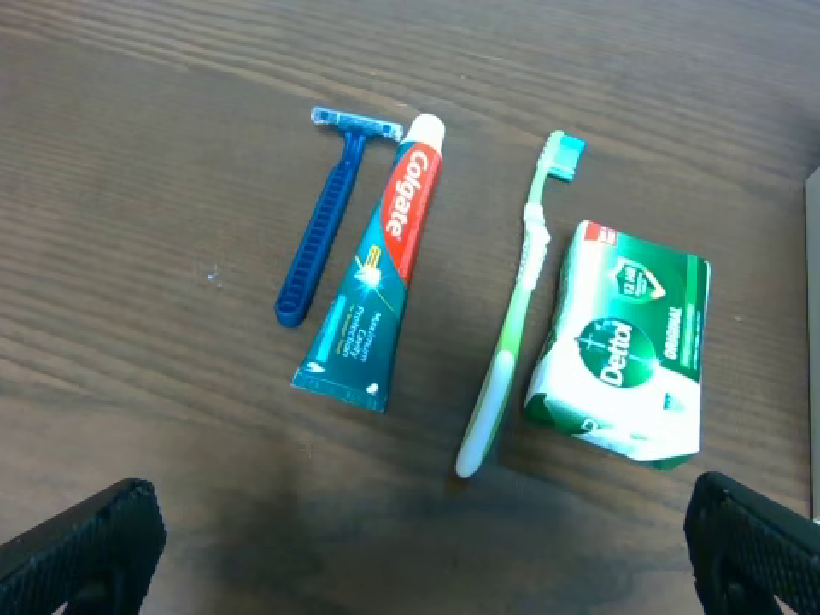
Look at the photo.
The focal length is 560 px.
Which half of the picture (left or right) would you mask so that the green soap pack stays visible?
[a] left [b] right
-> a
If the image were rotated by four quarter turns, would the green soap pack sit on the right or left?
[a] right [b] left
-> a
